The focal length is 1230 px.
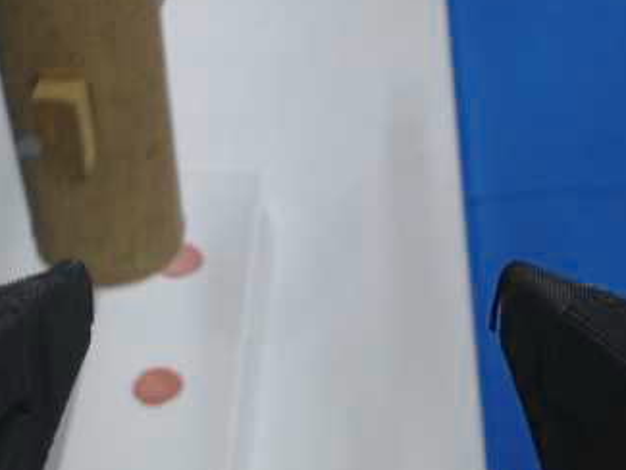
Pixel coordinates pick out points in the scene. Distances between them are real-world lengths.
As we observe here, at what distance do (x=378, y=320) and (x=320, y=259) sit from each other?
3.8cm

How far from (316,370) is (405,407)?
0.034 metres

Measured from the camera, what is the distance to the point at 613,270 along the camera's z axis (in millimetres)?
453

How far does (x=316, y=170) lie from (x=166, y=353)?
0.394 ft

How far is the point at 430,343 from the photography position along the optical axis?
42.9 centimetres

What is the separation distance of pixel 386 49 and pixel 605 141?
110 mm

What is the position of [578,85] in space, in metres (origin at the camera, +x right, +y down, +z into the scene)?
(0.114, -0.064, 0.531)

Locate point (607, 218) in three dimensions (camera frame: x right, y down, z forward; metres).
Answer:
(0.113, -0.006, 0.472)

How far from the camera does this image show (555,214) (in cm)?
47.6

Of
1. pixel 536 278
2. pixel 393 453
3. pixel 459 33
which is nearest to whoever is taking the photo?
pixel 536 278

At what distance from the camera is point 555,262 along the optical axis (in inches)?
18.01

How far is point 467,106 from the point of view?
526 mm

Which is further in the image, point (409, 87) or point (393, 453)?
point (409, 87)

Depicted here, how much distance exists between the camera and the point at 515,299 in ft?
0.513

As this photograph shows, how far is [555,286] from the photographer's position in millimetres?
148

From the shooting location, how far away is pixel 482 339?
0.432 meters

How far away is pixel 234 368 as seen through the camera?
40.6cm

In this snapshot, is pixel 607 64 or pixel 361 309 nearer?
pixel 361 309

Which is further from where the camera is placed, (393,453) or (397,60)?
(397,60)

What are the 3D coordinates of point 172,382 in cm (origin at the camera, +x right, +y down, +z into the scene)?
(-4.6, 4.9, 40.3)

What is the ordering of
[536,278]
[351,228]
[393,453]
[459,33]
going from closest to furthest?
1. [536,278]
2. [393,453]
3. [351,228]
4. [459,33]

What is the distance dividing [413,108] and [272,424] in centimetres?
17.4

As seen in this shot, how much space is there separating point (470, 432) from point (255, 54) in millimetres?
230
